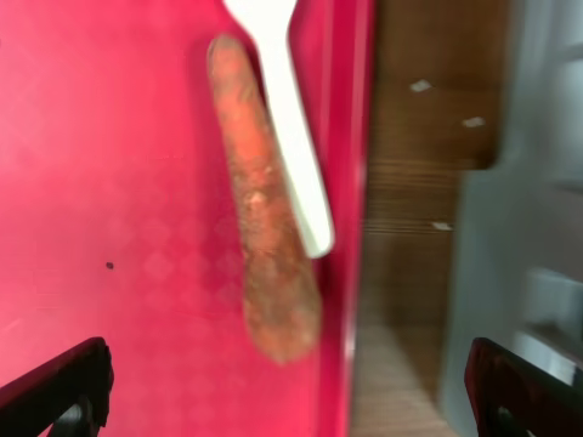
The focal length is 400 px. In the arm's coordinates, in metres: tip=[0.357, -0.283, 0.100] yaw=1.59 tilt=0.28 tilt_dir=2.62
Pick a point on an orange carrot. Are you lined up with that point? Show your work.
Orange carrot: pixel (282, 299)
Going straight down, the gripper lands at: (265, 263)
Error right in the image ~ 0.007 m
Error up in the image ~ -0.015 m
Image right, in the arm's axes = (cos(yaw), sin(yaw)) = (cos(1.59), sin(1.59)) = (-0.019, 1.000)
Image up, in the arm's axes = (-sin(yaw), cos(yaw)) = (-1.000, -0.019)
Move = error right * image right + error up * image up = 0.007 * (-0.019, 1.000) + (-0.015) * (-1.000, -0.019) = (0.015, 0.007) m
New position = tip + move = (0.357, -0.283) + (0.015, 0.007) = (0.372, -0.276) m
Distance to move = sqrt(0.015**2 + 0.007**2) = 0.017 m
Lined up (within 0.02 m)? 0.017 < 0.02, so yes
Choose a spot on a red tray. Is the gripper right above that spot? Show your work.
Red tray: pixel (66, 181)
Going straight down, the gripper lands at: (265, 263)
Error right in the image ~ -0.086 m
Error up in the image ~ 0.032 m
Image right, in the arm's axes = (cos(yaw), sin(yaw)) = (cos(1.59), sin(1.59)) = (-0.019, 1.000)
Image up, in the arm's axes = (-sin(yaw), cos(yaw)) = (-1.000, -0.019)
Move = error right * image right + error up * image up = -0.086 * (-0.019, 1.000) + 0.032 * (-1.000, -0.019) = (-0.030, -0.087) m
New position = tip + move = (0.357, -0.283) + (-0.030, -0.087) = (0.327, -0.370) m
Distance to move = sqrt((-0.030)**2 + (-0.087)**2) = 0.092 m
Lined up (within 0.02 m)? 0.092 >= 0.02, so no
